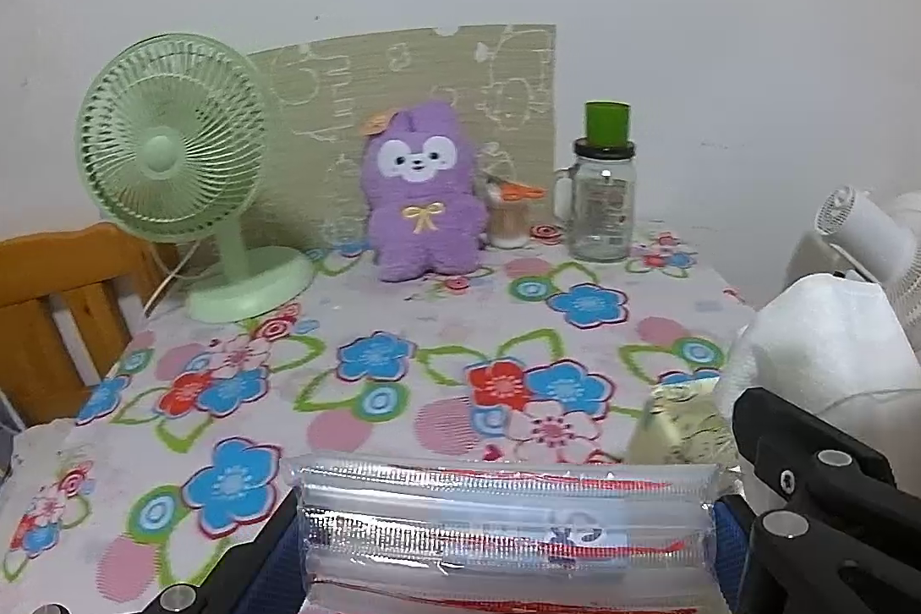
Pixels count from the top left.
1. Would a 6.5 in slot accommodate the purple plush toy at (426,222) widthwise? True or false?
true
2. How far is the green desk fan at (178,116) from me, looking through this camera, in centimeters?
approximately 36.1 cm
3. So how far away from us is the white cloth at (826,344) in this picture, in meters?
approximately 0.107 m
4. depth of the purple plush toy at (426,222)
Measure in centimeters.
approximately 56.0 cm
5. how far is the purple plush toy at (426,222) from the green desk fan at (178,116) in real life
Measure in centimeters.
approximately 29.3 cm
